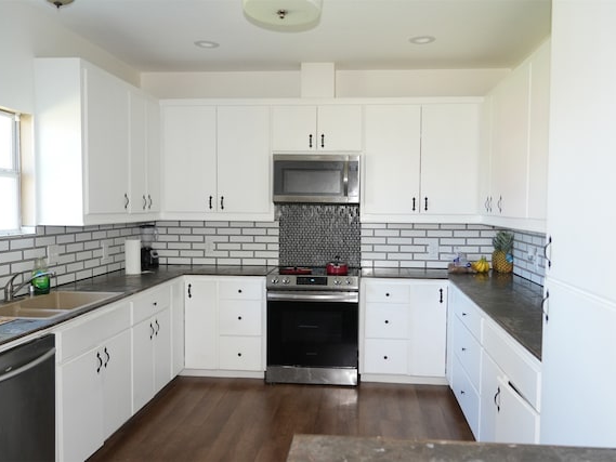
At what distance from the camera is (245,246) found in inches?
173

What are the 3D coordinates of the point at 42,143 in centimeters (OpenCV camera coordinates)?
(-162, -54, 296)

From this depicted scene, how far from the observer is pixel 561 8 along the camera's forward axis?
163cm

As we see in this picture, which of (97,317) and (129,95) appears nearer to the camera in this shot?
(97,317)

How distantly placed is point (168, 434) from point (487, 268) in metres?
2.76

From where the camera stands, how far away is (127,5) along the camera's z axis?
9.46 ft

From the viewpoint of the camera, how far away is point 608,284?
50.7 inches

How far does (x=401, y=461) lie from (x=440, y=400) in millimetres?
2786

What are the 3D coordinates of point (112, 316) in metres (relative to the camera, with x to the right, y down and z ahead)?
(-1.15, 0.50, 2.82)

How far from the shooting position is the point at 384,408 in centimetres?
344

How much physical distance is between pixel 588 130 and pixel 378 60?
2699 mm

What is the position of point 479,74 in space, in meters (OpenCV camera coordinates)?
(1.48, -1.36, 4.13)

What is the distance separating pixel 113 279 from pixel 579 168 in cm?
314

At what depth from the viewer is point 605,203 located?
1.31 metres

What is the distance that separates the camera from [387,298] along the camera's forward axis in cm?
385

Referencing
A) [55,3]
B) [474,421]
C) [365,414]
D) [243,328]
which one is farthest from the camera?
[243,328]

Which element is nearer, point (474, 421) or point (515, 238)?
point (474, 421)

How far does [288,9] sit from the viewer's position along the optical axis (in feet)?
6.71

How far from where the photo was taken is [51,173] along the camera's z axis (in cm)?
296

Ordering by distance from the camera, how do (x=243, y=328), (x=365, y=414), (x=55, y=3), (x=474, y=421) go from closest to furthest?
(x=55, y=3), (x=474, y=421), (x=365, y=414), (x=243, y=328)

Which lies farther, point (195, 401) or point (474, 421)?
point (195, 401)

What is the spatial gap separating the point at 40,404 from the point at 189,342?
186 centimetres

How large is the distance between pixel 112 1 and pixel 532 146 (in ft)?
8.39
